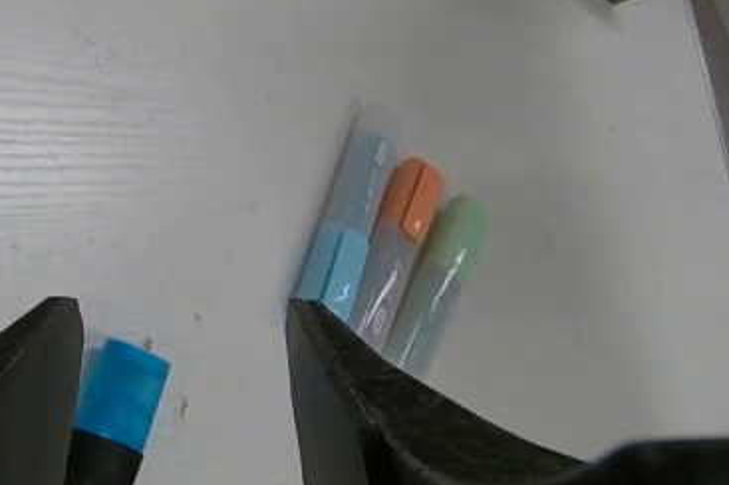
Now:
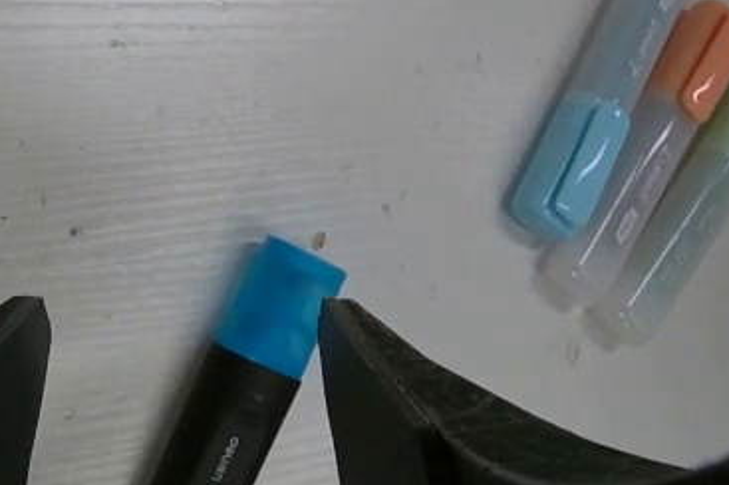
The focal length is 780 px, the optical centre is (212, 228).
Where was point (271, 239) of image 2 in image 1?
[110, 341]
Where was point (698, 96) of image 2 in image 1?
[416, 225]
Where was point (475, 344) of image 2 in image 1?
[279, 424]
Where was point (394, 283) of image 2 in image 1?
[209, 376]
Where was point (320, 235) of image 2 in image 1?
[148, 340]
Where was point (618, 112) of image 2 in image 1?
[359, 236]
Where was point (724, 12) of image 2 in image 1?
[422, 166]
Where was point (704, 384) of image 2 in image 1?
hidden
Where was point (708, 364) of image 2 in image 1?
hidden
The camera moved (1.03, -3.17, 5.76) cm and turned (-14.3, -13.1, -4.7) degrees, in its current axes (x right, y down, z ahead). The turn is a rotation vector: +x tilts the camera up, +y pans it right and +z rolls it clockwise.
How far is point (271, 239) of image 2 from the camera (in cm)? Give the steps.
In image 1: (110, 341)
Lens distortion: small
Corrected for the turn = (110, 341) rotated by (14.3, 13.1, 4.7) degrees = (289, 143)
Disparity in y = 143 - 239 = -96 px
Pixels from centre = 143 - 228 = -85 px
Depth = (focal length × move down - pixels from centre × move ahead) / disparity = (780 × (-3.17) - (-85) × 5.76) / (-96) = (-2472.6 - (-489.6)) / (-96) = -1983 / (-96) = 20.7 cm
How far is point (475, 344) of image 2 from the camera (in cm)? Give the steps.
In image 1: (279, 424)
Lens distortion: small
Corrected for the turn = (279, 424) rotated by (14.3, 13.1, 4.7) degrees = (452, 241)
Disparity in y = 241 - 344 = -103 px
Pixels from centre = 241 - 228 = 13 px
Depth = (focal length × move down - pixels from centre × move ahead) / disparity = (780 × (-3.17) - 13 × 5.76) / (-103) = (-2472.6 - 74.88) / (-103) = -2547.48 / (-103) = 24.7 cm
